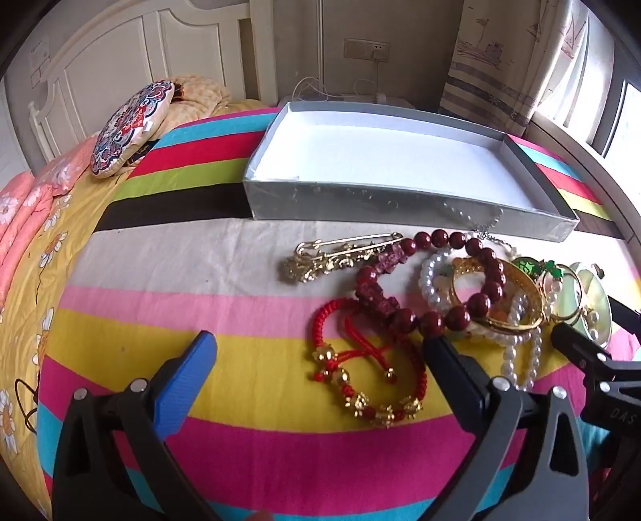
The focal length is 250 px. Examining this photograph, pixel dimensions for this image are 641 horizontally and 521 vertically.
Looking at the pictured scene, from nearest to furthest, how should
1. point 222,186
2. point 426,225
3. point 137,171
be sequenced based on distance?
point 426,225 < point 222,186 < point 137,171

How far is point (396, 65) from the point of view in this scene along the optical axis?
0.71 m

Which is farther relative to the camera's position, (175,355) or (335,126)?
(335,126)

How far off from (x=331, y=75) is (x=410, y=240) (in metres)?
0.94

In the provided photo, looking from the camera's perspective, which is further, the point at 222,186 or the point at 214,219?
the point at 222,186

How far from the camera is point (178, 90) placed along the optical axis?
0.60 m

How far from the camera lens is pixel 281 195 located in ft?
0.48

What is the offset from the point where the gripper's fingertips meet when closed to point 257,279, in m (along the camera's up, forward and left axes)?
(0.026, 0.005, 0.035)

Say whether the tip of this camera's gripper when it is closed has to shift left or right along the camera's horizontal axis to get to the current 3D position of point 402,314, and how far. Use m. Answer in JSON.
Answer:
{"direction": "right", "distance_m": 0.035}

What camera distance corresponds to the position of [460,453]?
0.250 feet

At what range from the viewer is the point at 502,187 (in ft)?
0.63

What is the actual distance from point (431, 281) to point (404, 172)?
0.11 m

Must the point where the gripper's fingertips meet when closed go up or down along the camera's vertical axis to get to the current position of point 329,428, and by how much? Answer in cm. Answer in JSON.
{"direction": "down", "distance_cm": 3.6}

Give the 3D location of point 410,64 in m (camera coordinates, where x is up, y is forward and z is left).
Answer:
(0.795, 0.695, -0.363)

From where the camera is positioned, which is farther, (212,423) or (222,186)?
(222,186)

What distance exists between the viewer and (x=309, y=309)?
0.12 m

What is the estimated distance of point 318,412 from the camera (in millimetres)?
94

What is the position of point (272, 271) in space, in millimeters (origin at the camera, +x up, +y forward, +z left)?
(-4, 139, 27)

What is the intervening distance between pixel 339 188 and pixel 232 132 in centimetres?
20.8

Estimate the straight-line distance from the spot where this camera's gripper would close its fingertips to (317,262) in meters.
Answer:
0.04

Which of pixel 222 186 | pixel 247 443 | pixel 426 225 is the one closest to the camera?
pixel 247 443

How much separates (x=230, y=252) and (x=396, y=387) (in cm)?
12.1

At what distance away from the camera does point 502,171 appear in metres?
0.21

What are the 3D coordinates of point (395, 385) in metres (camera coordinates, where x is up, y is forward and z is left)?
(-0.056, 0.101, -0.035)

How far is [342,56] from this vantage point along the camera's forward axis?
2.263 ft

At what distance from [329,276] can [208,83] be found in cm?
94.1

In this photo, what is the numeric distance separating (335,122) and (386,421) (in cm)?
27.9
